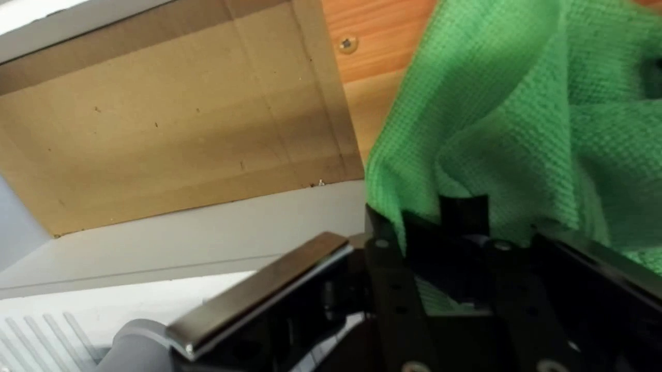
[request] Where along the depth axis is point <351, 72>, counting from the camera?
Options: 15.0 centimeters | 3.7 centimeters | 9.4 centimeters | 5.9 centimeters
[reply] 15.0 centimeters
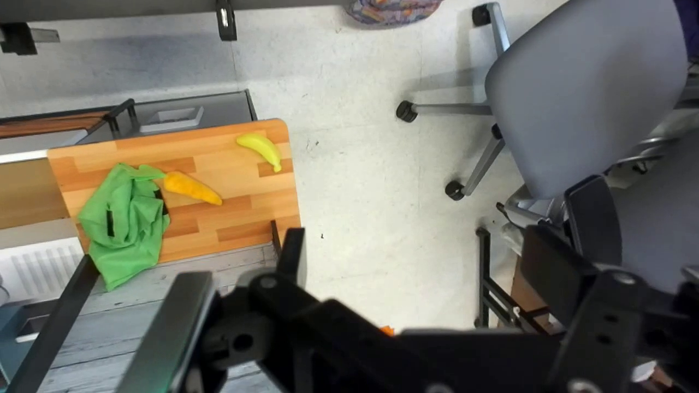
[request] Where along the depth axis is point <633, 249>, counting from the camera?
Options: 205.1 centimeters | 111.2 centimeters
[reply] 111.2 centimeters
